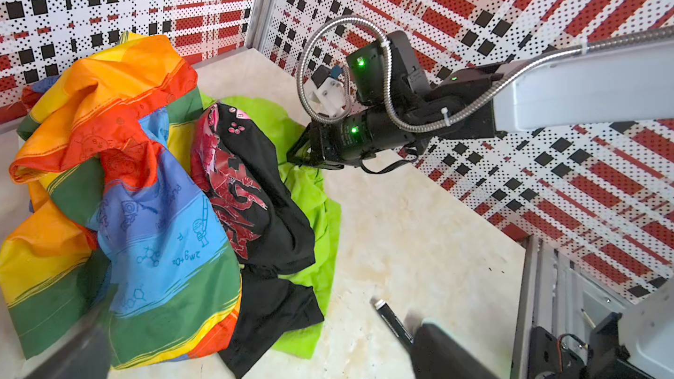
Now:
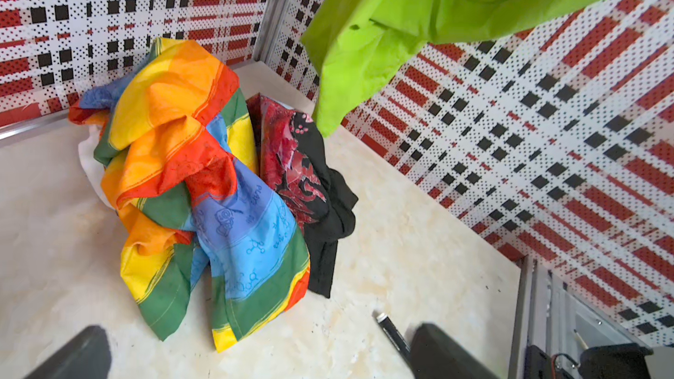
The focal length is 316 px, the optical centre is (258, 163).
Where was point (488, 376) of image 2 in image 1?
on the gripper
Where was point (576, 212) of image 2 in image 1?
[582, 188]
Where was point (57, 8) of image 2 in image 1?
[34, 1]
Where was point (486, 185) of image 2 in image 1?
[489, 164]
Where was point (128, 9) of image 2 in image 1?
[110, 0]
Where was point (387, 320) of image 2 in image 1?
[386, 307]
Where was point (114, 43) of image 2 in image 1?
[98, 36]
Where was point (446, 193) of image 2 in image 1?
[447, 175]
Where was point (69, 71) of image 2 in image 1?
[53, 67]
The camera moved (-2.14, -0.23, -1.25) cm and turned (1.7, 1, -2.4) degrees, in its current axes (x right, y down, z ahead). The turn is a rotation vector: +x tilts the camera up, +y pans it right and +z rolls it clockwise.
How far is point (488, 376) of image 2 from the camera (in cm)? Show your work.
Match in image 1: it moves with the camera, so can't triangulate
Estimated depth ≈ 6.9 cm
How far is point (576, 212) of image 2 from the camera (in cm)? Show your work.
Match in image 1: (582, 188)
Lens distortion: small
With the camera's turn undone = (582, 188) rotated by (-1.7, -1, 2.4) degrees = (570, 210)
Disparity in x = 570 - 576 = -6 px, too small to triangulate
Estimated depth ≈ 56.8 cm
